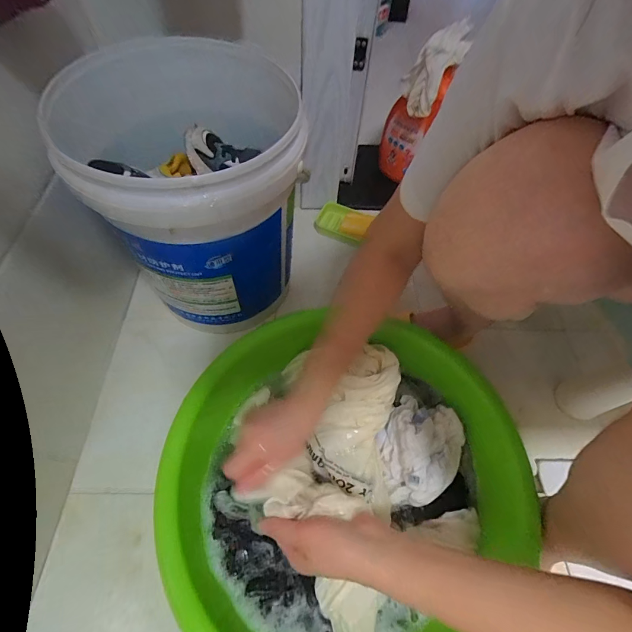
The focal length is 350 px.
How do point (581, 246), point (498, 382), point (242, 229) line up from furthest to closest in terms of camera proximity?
point (498, 382), point (242, 229), point (581, 246)

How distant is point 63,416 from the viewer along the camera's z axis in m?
0.541

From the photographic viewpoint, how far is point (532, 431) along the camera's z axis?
60.5 centimetres

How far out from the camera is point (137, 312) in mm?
659

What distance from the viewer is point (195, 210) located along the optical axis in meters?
0.372

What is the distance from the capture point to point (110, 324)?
590 mm

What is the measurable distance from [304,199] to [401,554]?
2.316ft

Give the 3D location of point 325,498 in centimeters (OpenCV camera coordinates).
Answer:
(1.0, 19.3, 36.5)

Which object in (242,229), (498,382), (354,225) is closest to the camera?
(242,229)

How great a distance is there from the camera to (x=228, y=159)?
20.24 inches

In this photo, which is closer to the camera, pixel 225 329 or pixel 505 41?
pixel 505 41

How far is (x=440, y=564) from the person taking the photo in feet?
0.976

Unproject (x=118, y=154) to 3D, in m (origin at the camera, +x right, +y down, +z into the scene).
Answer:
(-0.327, -0.268, 0.574)

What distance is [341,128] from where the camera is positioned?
71.7 cm

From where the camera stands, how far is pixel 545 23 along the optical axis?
175 mm

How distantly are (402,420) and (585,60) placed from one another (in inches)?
16.39

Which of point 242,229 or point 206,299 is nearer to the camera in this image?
point 242,229

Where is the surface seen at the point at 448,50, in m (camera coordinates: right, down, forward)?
(0.244, -0.488, 0.635)

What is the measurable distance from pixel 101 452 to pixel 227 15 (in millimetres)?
737

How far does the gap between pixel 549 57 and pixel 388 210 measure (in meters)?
0.213

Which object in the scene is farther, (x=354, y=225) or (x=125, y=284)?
(x=354, y=225)

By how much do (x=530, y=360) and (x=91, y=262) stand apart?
2.547ft

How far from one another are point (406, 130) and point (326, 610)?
86.2 cm
